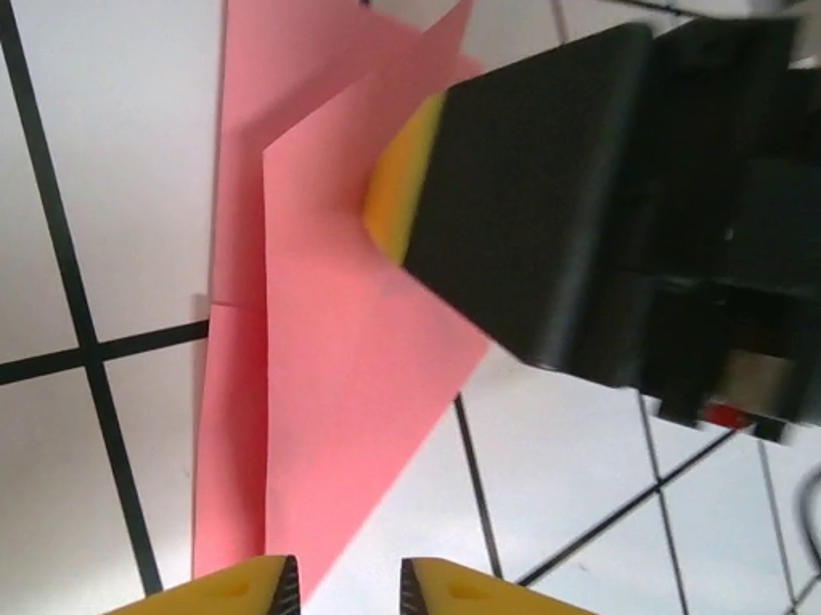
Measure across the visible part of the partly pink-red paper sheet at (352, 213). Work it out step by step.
Physical size: about 15.6 cm
Endpoints: (330, 566), (366, 8)
Apparent size = sqrt((366 - 330)^2 + (566 - 8)^2) = 559 px
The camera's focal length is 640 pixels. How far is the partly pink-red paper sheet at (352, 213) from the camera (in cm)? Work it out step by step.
Distance from the camera = focal length * physical size / apparent size = 640 * 15.6 / 559 = 17.9 cm
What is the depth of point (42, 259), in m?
0.126
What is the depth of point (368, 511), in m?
0.168
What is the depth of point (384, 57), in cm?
18.6
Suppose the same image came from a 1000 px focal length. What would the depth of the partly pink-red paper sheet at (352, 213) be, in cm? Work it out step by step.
Distance from the camera = focal length * physical size / apparent size = 1000 * 15.6 / 559 = 27.9 cm
